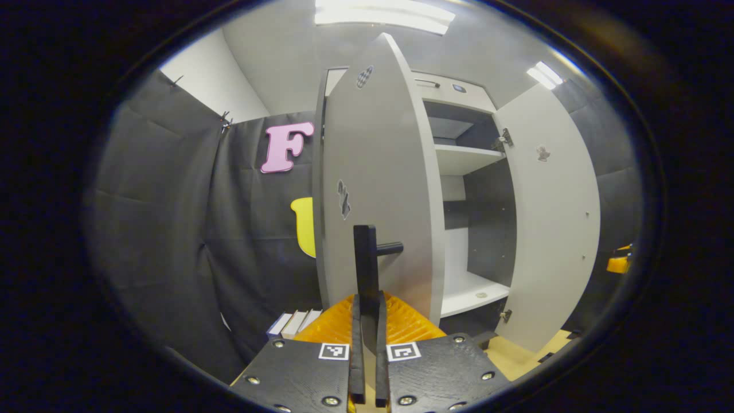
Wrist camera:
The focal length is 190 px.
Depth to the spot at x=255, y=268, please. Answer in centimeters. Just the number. 66.6
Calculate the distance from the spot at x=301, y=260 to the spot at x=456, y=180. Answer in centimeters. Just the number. 67.6
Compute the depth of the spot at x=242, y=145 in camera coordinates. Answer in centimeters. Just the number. 73.5
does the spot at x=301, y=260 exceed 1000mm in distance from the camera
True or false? False.
